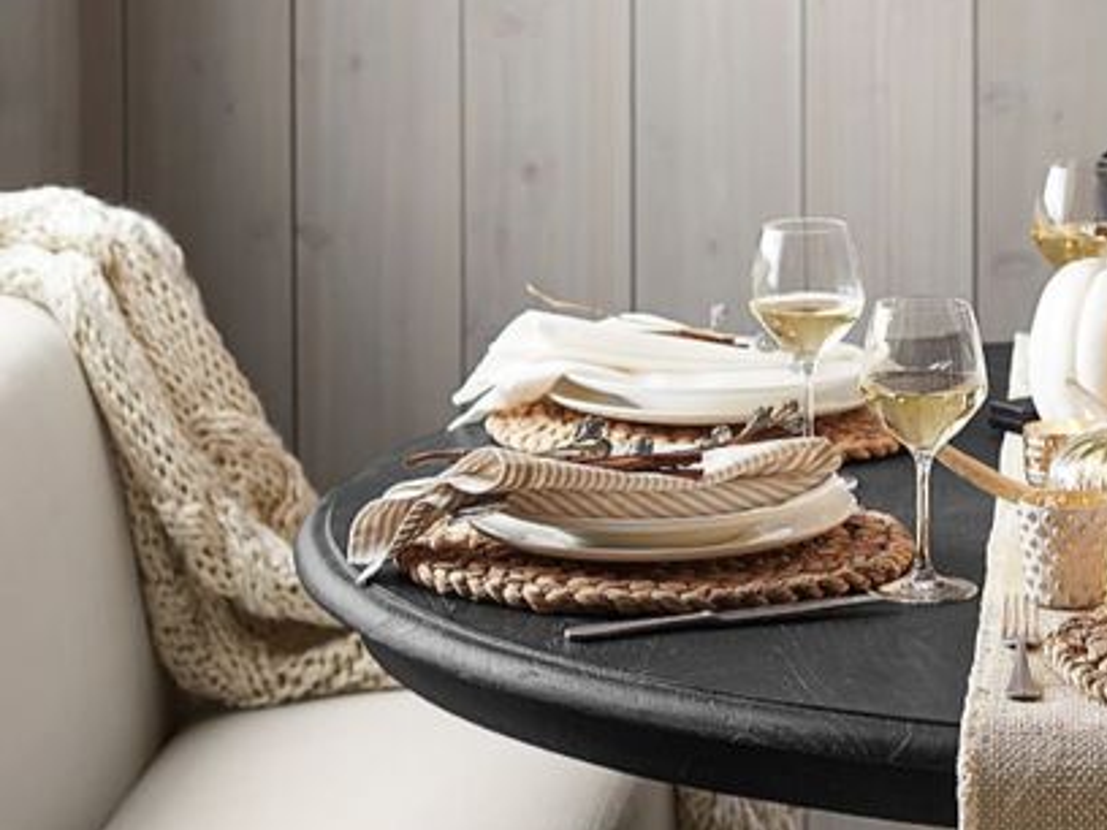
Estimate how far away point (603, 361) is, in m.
4.09
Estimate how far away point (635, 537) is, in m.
3.57
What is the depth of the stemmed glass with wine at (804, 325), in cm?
370.1
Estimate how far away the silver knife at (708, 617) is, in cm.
347.9
